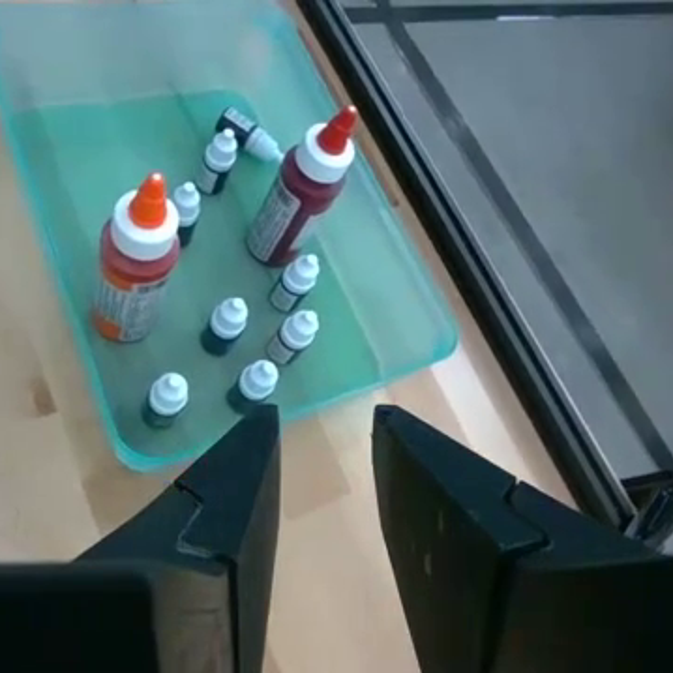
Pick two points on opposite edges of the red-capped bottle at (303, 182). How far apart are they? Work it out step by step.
Real size ≈ 3.2 cm
Edge pixels: (280, 171), (336, 198)
Size in the image = √((336 - 280)² + (198 - 171)²) = 62 px
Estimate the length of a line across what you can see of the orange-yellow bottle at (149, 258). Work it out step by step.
Real size ≈ 3.3 cm
Edge pixels: (101, 252), (177, 262)
Size in the image = √((177 - 101)² + (262 - 252)²) = 77 px
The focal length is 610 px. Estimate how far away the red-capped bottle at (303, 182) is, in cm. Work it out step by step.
Distance from the camera = focal length · real size / size in the image = 610 · 3.2 / 62 = 31.5 cm
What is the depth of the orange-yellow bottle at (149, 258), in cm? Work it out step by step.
Distance from the camera = focal length · real size / size in the image = 610 · 3.3 / 77 = 26.1 cm
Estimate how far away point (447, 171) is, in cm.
178.9
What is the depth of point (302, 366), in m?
0.360
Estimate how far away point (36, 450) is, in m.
0.294
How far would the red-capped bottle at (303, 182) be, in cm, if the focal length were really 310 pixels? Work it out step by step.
Distance from the camera = focal length · real size / size in the image = 310 · 3.2 / 62 = 16.0 cm
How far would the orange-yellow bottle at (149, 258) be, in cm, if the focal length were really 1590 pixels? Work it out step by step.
Distance from the camera = focal length · real size / size in the image = 1590 · 3.3 / 77 = 68.1 cm
